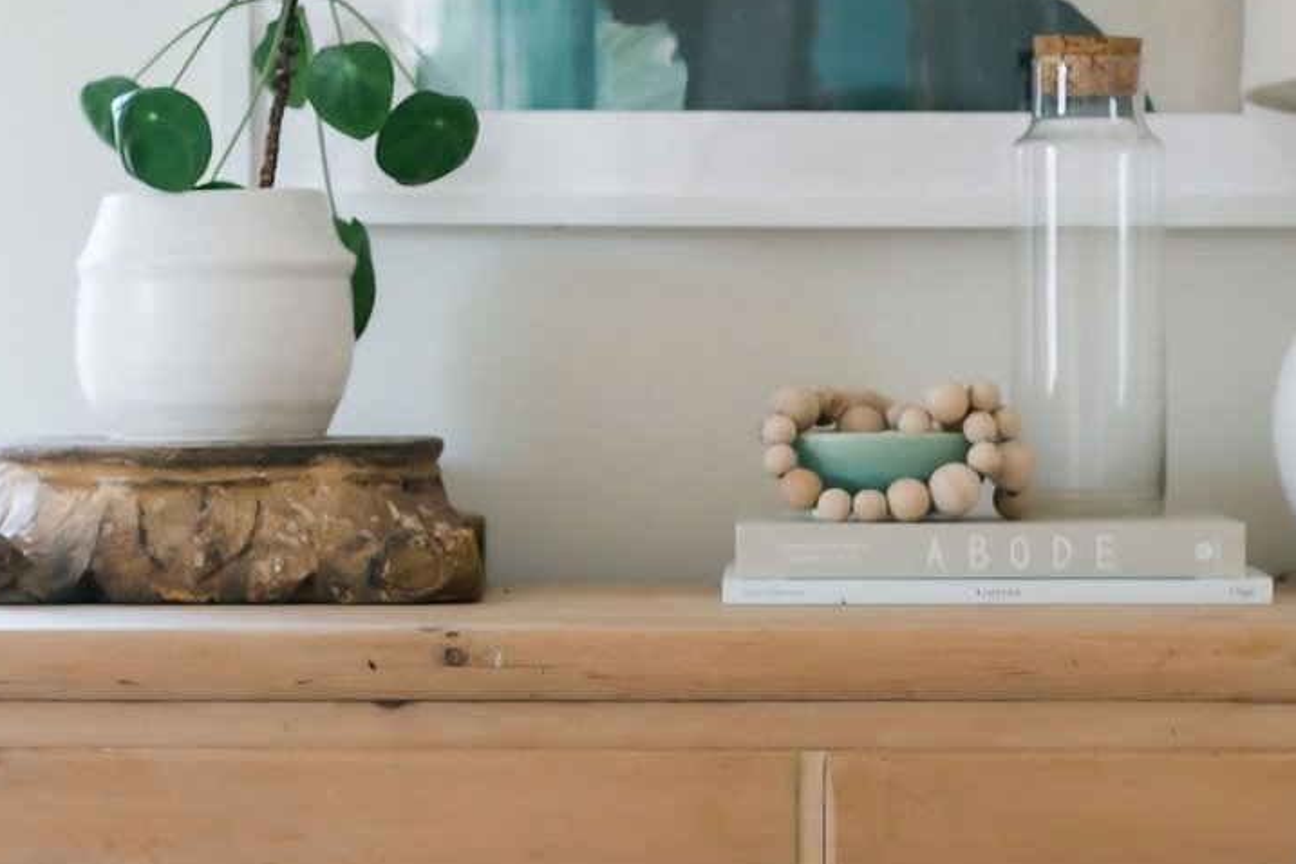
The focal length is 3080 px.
how far apart point x=637, y=362 and the wooden bead garland at x=911, y=420
Report lengths in meters. No need to be exact. Use a full sentence.
The wooden bead garland at x=911, y=420 lies at a distance from point x=637, y=362 of about 0.3 m.
I want to know how far the white book at x=995, y=590 is from the clear glass jar at x=1092, y=282. Report lengths in meters. No need to be exact. Use a full sentence.
The distance from the white book at x=995, y=590 to the clear glass jar at x=1092, y=282 is 0.3 m.
how far point x=561, y=109 from point x=828, y=552
Report lengths in meters. No need to be exact. Tell me briefly.
The distance of point x=561, y=109 from point x=828, y=552 is about 0.4 m.
What depth would a depth sensor at the camera report for the wooden bead garland? Report lengths in meters. No need to be exact. Use a full sentence.
The wooden bead garland appears at a camera distance of 1.7 m.
